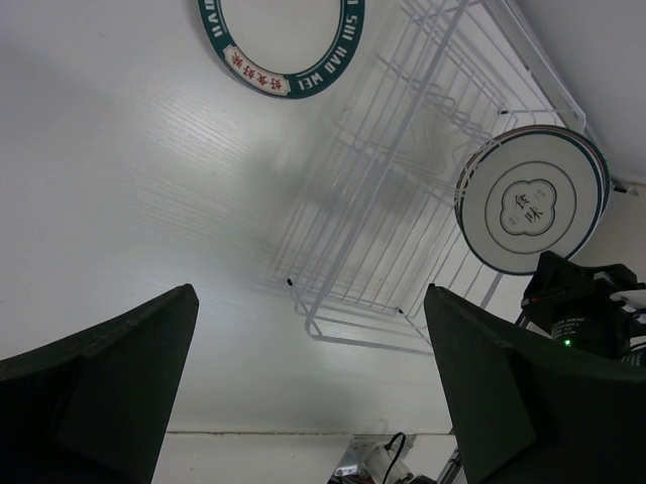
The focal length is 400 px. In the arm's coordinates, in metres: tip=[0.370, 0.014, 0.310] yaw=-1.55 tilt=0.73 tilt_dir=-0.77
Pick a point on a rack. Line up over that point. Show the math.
Rack: pixel (394, 202)
Going straight down, the gripper lands at: (154, 166)
Error right in the image ≈ 0.315 m
Error up in the image ≈ -0.089 m
Image right, in the arm's axes = (cos(yaw), sin(yaw)) = (cos(-1.55), sin(-1.55)) = (0.021, -1.000)
Image up, in the arm's axes = (-sin(yaw), cos(yaw)) = (1.000, 0.021)
Move = error right × image right + error up × image up = 0.315 × (0.021, -1.000) + (-0.089) × (1.000, 0.021) = (-0.082, -0.317) m
Goal = tip + move = (0.370, 0.014) + (-0.082, -0.317) = (0.288, -0.303) m
Length of the move = √((-0.082)² + (-0.317)²) = 0.327 m
Lined up already (within 0.02 m)? 0.327 ≥ 0.02, so no
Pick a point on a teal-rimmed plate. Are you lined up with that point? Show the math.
Teal-rimmed plate: pixel (294, 85)
Going straight down, the gripper lands at: (154, 166)
Error right in the image ≈ 0.151 m
Error up in the image ≈ 0.072 m
Image right, in the arm's axes = (cos(yaw), sin(yaw)) = (cos(-1.55), sin(-1.55)) = (0.021, -1.000)
Image up, in the arm's axes = (-sin(yaw), cos(yaw)) = (1.000, 0.021)
Move = error right × image right + error up × image up = 0.151 × (0.021, -1.000) + 0.072 × (1.000, 0.021) = (0.075, -0.149) m
Goal = tip + move = (0.370, 0.014) + (0.075, -0.149) = (0.445, -0.135) m
Length of the move = √(0.075² + (-0.149)²) = 0.167 m
Lined up (within 0.02 m)? 0.167 ≥ 0.02, so no
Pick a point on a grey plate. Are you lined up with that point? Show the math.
Grey plate: pixel (535, 202)
Going straight down, the gripper lands at: (154, 166)
Error right in the image ≈ 0.416 m
Error up in the image ≈ -0.068 m
Image right, in the arm's axes = (cos(yaw), sin(yaw)) = (cos(-1.55), sin(-1.55)) = (0.021, -1.000)
Image up, in the arm's axes = (-sin(yaw), cos(yaw)) = (1.000, 0.021)
Move = error right × image right + error up × image up = 0.416 × (0.021, -1.000) + (-0.068) × (1.000, 0.021) = (-0.059, -0.417) m
Goal = tip + move = (0.370, 0.014) + (-0.059, -0.417) = (0.311, -0.403) m
Length of the move = √((-0.059)² + (-0.417)²) = 0.421 m
Lined up (within 0.02 m)? 0.421 ≥ 0.02, so no
